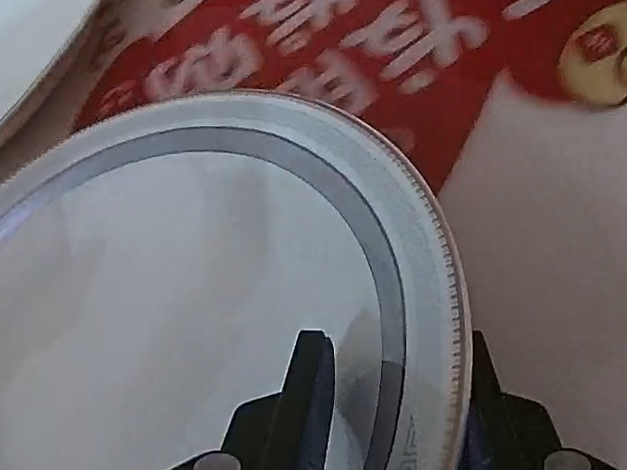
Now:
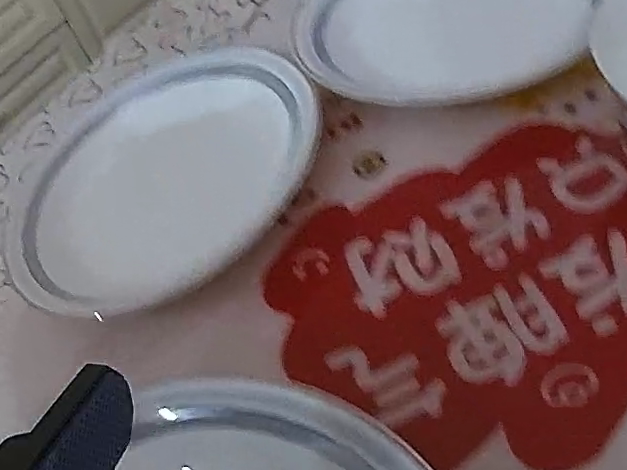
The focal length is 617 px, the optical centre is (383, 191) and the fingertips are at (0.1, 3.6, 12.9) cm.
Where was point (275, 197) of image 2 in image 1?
[75, 32]
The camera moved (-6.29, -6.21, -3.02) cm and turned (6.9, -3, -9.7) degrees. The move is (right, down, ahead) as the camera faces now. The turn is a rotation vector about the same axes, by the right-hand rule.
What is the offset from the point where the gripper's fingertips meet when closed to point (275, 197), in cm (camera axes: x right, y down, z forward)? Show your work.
Same point in image 1: (75, 32)
Lens distortion: too large to triangulate
Depth ≈ 28.9 cm
Right of the camera = (x - centre x) · depth / focal length = (275 - 383) · 28.9 / 617 = -5.1 cm
Down from the camera = (y - centre y) · depth / focal length = (197 - 191) · 28.9 / 617 = 0.3 cm
Offset = (right, down, depth) - fingertips = (-5.1, 0.3, 28.9) - (0.1, 3.6, 12.9) = (-5.2, -3.3, 16.0) cm
Is that point where the fingertips would close? no
